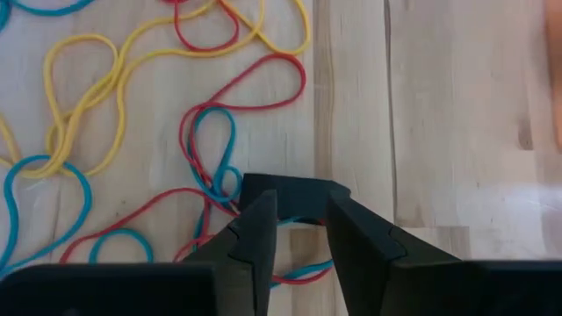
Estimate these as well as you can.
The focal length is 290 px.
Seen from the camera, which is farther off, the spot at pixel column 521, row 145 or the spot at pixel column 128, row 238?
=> The spot at pixel column 521, row 145.
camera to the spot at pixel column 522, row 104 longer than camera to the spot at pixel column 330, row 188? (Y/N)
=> Y.
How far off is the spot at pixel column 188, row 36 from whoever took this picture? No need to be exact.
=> About 160mm.
